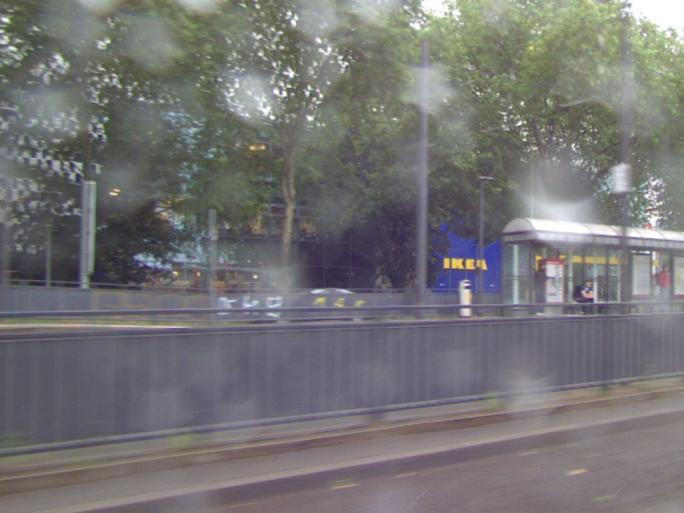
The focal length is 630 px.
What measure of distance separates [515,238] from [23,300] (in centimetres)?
1526

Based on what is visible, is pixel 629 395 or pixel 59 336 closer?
pixel 629 395

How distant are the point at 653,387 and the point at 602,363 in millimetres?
762

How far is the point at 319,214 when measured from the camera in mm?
45005

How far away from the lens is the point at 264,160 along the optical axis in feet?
97.8

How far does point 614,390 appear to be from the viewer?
6.41 m

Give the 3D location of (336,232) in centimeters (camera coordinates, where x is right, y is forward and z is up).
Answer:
(-40, 5397, 196)

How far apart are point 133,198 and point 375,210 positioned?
14479mm

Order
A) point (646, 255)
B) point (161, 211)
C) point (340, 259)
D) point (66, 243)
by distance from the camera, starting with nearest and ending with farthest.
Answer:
point (646, 255)
point (66, 243)
point (161, 211)
point (340, 259)

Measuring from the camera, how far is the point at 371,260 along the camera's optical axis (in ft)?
164

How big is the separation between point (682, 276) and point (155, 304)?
22.1m

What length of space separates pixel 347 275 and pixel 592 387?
54044mm

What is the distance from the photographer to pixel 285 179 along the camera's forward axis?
31481mm

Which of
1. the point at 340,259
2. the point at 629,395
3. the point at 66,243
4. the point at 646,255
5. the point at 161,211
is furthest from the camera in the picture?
the point at 340,259

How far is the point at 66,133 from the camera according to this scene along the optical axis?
42727mm

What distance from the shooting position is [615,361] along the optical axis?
6698 mm

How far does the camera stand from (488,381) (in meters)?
5.83

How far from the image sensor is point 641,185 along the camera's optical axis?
41836 mm

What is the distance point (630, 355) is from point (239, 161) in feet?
81.7

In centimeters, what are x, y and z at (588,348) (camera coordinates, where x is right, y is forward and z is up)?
(261, 646, -94)

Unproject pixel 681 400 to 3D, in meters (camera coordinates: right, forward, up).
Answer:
(3.59, 6.32, -1.47)

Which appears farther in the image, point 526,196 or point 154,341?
point 526,196
